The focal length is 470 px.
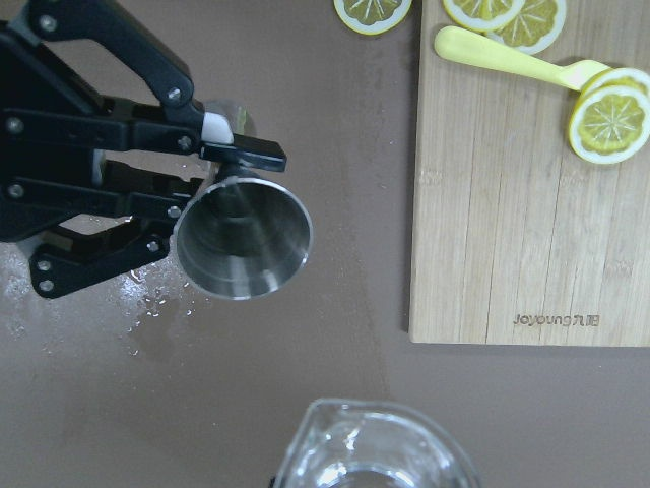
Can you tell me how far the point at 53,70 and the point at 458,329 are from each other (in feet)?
1.121

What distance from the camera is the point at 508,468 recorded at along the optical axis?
1.482ft

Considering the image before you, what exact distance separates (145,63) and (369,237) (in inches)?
10.12

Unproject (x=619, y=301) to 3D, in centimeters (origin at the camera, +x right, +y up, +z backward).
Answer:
(24.1, -4.9, -38.6)

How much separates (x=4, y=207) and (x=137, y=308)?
261 millimetres

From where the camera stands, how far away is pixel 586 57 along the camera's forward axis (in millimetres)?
339

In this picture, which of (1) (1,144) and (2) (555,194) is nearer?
(1) (1,144)

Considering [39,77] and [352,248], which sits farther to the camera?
[352,248]

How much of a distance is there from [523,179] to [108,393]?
1.383 feet

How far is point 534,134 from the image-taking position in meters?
0.355

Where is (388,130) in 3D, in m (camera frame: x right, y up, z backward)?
(0.050, 0.090, -0.377)

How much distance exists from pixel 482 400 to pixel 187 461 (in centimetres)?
29.4

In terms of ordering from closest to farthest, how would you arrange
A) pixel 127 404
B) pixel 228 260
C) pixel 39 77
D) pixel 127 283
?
pixel 39 77, pixel 228 260, pixel 127 283, pixel 127 404

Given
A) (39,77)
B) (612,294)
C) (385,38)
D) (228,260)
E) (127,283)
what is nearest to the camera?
(39,77)

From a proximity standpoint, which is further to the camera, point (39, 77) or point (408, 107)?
point (408, 107)

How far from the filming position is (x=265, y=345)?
1.414 ft

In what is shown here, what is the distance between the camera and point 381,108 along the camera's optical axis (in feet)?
1.223

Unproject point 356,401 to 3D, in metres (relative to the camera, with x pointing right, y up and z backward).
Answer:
(0.029, -0.149, -0.441)

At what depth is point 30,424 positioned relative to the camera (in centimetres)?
46.6

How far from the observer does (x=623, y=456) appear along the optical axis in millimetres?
442

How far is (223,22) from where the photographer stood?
36.2 centimetres

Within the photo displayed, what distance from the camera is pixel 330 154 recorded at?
38.4cm

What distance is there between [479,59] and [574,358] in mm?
272
